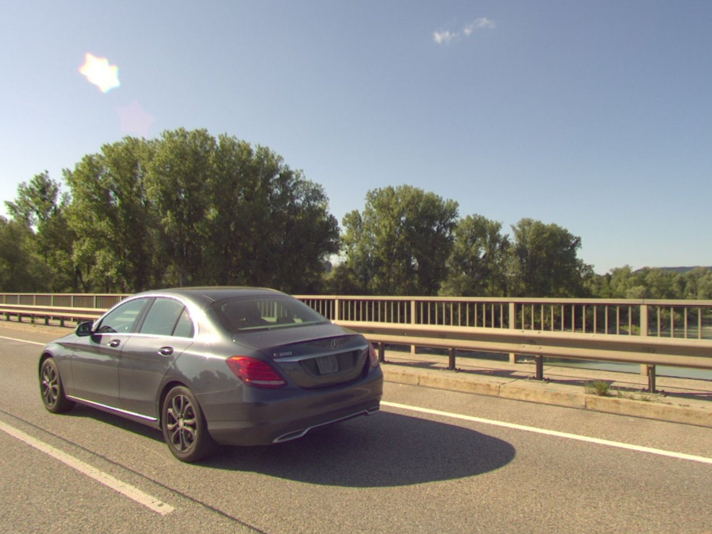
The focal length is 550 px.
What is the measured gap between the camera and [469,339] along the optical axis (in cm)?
741

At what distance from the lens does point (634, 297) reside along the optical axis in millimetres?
7322

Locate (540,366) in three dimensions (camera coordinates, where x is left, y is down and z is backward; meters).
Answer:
(-2.70, 1.41, -7.93)

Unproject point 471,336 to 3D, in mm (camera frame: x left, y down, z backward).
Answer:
(-1566, 909, -7361)

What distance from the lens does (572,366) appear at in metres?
7.85

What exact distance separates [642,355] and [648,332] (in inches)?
9.9

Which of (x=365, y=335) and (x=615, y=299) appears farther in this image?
(x=615, y=299)

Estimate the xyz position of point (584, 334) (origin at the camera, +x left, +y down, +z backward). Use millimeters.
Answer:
(-2651, 759, -6313)

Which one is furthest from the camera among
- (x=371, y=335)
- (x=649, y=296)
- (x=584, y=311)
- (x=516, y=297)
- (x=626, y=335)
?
(x=516, y=297)

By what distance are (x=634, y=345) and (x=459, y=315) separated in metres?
3.34

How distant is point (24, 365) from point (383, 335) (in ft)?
28.3

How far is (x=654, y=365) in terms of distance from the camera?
6160mm

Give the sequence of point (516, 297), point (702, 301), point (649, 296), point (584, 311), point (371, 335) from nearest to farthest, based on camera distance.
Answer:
point (371, 335), point (702, 301), point (649, 296), point (584, 311), point (516, 297)

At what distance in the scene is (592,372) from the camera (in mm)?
7462

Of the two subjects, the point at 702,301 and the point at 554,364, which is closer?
the point at 702,301

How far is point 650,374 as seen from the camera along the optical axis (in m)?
6.17

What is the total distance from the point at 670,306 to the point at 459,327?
269 centimetres

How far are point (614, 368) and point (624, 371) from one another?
0.18 metres

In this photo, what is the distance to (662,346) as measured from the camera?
19.3 ft

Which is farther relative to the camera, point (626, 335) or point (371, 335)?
point (626, 335)

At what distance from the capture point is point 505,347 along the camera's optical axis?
23.0 feet

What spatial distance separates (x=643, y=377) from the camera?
6968mm

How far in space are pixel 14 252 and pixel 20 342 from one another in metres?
77.2
